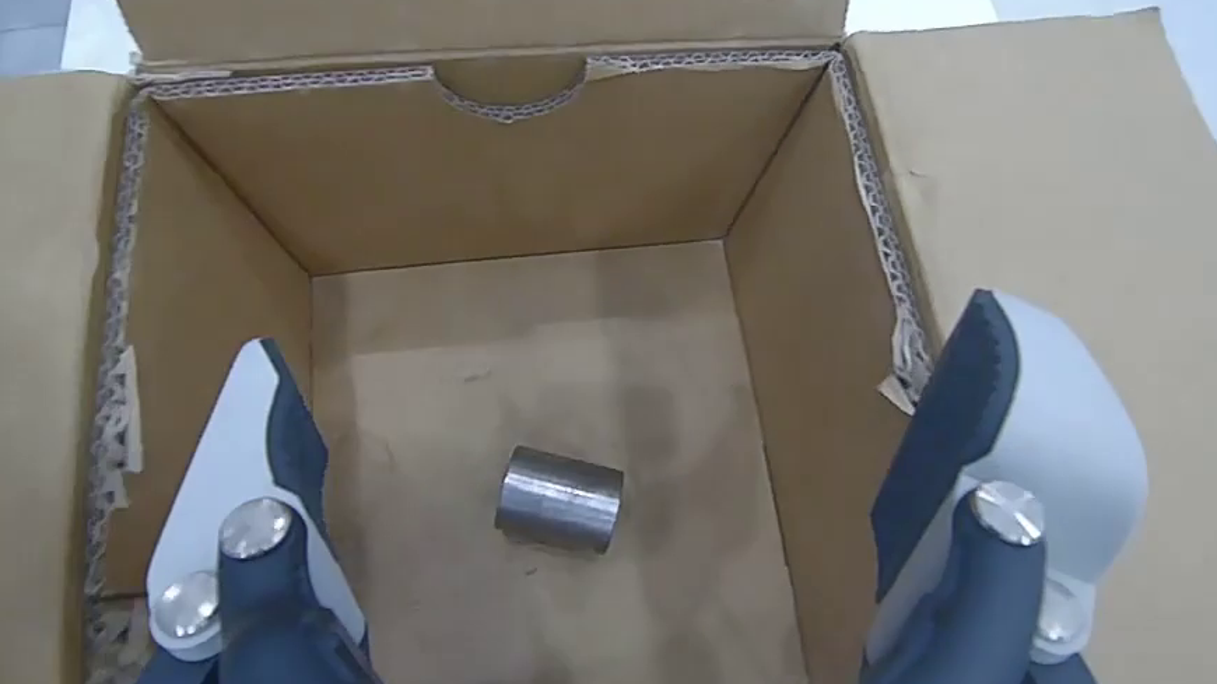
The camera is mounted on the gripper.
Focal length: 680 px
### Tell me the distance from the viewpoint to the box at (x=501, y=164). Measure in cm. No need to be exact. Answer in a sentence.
Relative to the camera, the box at (x=501, y=164) sits at a depth of 27cm.

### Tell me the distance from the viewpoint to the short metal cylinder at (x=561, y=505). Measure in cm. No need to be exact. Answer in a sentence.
Relative to the camera, the short metal cylinder at (x=561, y=505) sits at a depth of 29cm.

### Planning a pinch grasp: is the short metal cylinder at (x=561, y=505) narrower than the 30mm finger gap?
no

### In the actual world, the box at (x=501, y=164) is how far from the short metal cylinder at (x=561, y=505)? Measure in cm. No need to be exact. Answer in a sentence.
As the crow flies, the box at (x=501, y=164) to the short metal cylinder at (x=561, y=505) is 14cm.

